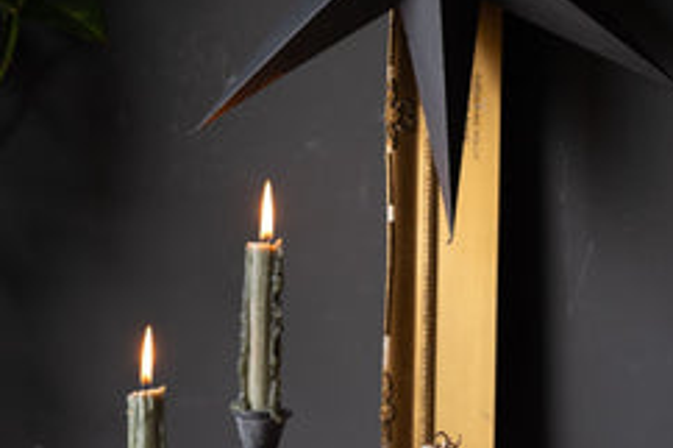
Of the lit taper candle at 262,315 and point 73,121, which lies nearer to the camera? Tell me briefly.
The lit taper candle at 262,315 is in front.
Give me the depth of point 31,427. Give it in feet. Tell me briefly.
It's about 7 ft away.
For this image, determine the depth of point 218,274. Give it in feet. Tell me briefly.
Maybe 7 ft.
